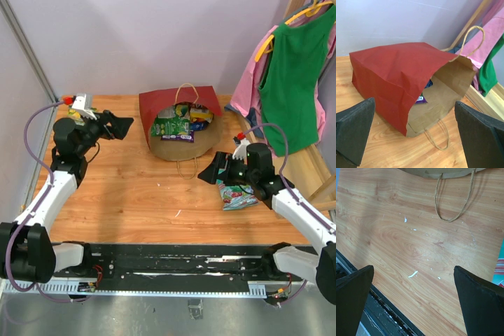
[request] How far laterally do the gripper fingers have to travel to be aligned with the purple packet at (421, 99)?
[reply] Roughly 21 mm right.
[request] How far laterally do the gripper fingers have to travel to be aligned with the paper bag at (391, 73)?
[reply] Roughly 56 mm left.
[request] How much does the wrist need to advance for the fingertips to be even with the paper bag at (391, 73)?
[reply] 142 mm or so.
